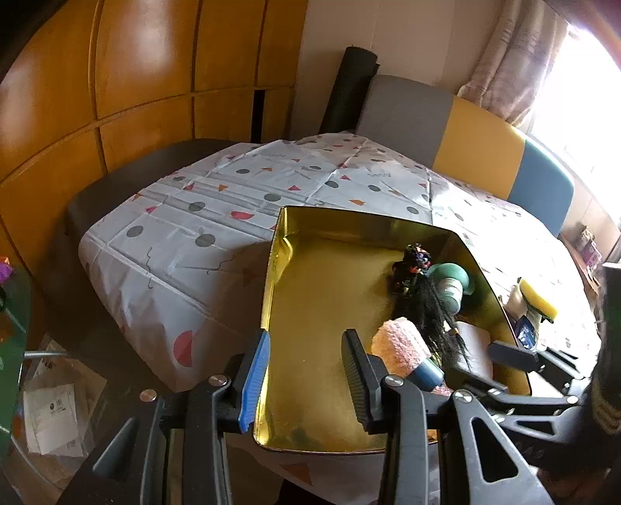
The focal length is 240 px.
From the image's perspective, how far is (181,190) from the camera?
40.5 cm

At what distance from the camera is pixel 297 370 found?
0.205m

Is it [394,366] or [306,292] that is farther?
[306,292]

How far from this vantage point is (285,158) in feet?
1.839

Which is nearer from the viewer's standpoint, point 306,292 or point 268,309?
point 268,309

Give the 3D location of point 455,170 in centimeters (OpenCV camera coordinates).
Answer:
(63.6, -42.4, 79.7)

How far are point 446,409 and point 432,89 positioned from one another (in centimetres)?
115.0

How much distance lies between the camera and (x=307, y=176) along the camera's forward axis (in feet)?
1.609

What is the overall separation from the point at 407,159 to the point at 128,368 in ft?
3.038

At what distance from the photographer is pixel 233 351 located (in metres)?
0.208

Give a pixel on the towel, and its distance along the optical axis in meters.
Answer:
(400, 344), 0.193 meters

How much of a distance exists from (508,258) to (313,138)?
746mm

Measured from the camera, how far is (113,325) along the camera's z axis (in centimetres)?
25.0

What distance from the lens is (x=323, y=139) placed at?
30.26 inches

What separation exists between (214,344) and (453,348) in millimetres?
240

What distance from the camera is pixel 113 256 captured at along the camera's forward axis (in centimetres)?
26.6

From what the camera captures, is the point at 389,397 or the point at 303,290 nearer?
the point at 389,397

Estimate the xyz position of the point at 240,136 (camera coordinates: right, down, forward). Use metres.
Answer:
(-0.310, -0.650, 0.989)
